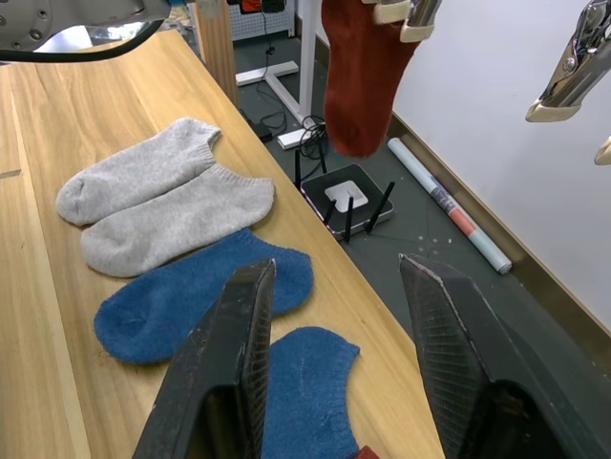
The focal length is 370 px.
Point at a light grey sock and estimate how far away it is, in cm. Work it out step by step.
Position in the image: (168, 160)
Edges: (60, 215), (219, 131)
Apparent size = sqrt((219 - 60)^2 + (215 - 131)^2) = 180 px
Actual size ≈ 18.8 cm
Distance = focal length * actual size / apparent size = 370 * 18.8 / 180 = 38.6 cm
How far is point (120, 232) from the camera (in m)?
0.342
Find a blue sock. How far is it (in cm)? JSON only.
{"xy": [143, 324], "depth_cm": 29.2}
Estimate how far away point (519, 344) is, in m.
0.063
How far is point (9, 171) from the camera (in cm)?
40.2
